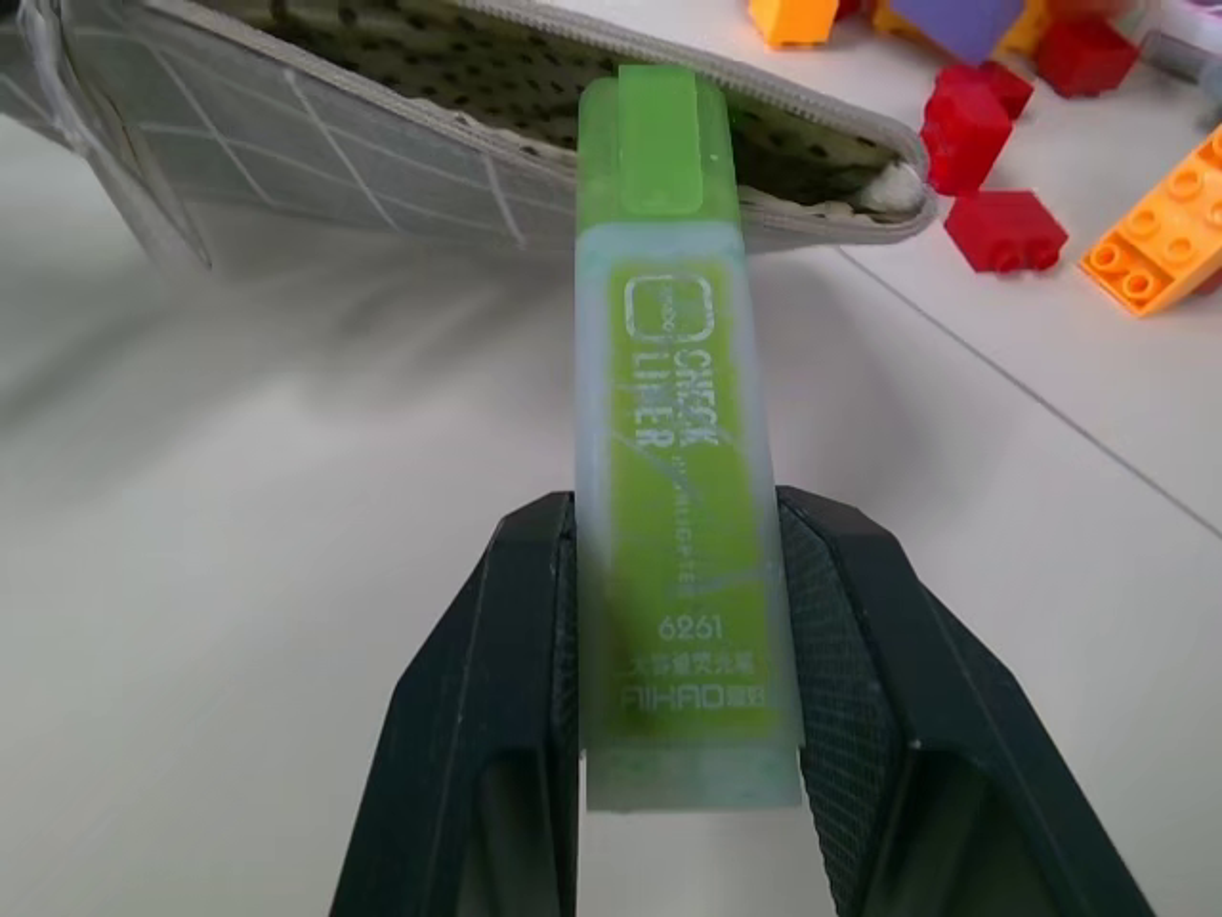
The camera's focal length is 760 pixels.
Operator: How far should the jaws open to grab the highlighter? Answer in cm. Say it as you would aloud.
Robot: two centimetres
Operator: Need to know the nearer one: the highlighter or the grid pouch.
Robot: the highlighter
